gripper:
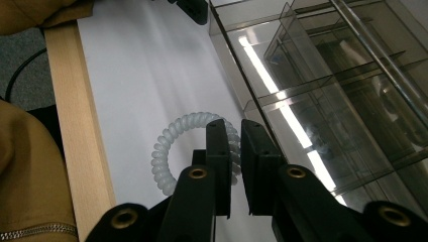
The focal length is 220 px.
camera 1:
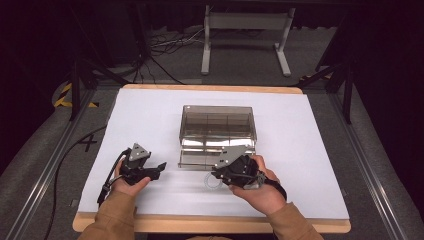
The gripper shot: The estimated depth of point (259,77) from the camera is 25.1 cm.
